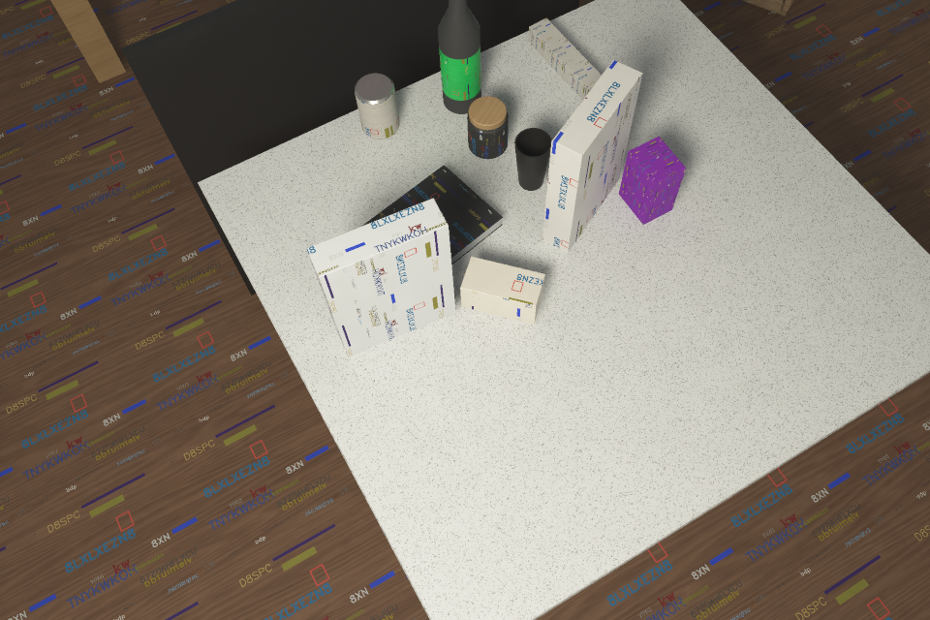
Q: Find which of the box @ (502, 290) and point (549, 31) lies farther from the camera.
A. the box @ (502, 290)
B. point (549, 31)
A: B
Q: Does point (551, 236) appear closer to the camera than point (36, 247) in this picture?
A. No
B. Yes
A: B
Q: Tell me how far into the scene the can @ (377, 106) sits, measured from the camera.
A. 1.57 m
B. 2.57 m
A: A
Q: please estimate depth for point (430, 311)
A. 1.44 m
B. 0.88 m
A: A
